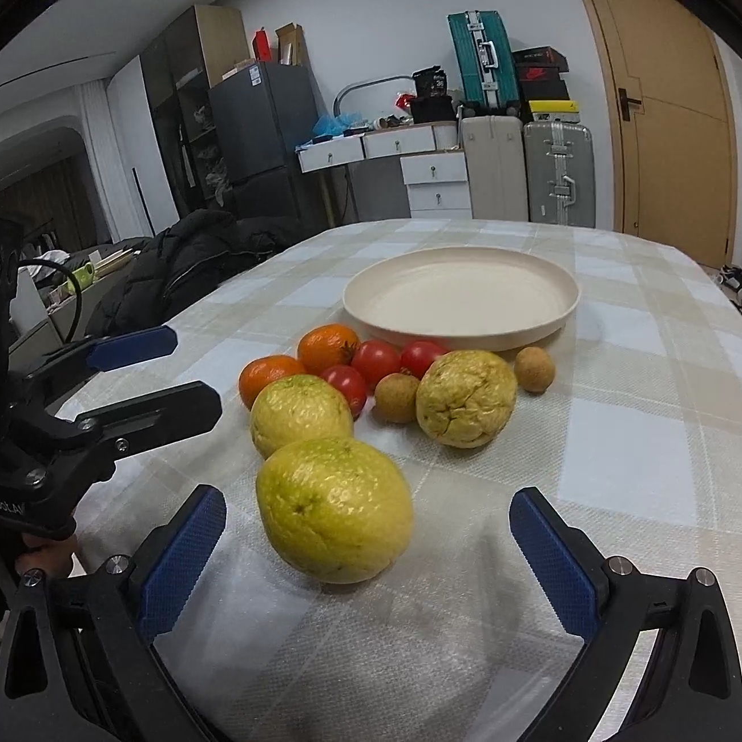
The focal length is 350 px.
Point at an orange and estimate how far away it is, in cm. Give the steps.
Position in the image: (269, 369)
Opposite edges: (240, 393), (292, 358)
Span in the image = √((292 - 240)² + (393 - 358)²) = 63 px
True span ≈ 3.8 cm
Depth = focal length · true span / span in the image = 350 · 3.8 / 63 = 21.1 cm
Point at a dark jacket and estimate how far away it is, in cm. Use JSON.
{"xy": [206, 248], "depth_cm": 81.1}
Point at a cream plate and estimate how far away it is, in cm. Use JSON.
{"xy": [466, 297], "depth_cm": 30.2}
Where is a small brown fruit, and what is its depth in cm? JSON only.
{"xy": [536, 369], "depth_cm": 18.4}
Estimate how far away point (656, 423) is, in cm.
15.2
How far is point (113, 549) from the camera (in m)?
0.152
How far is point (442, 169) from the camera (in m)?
1.440
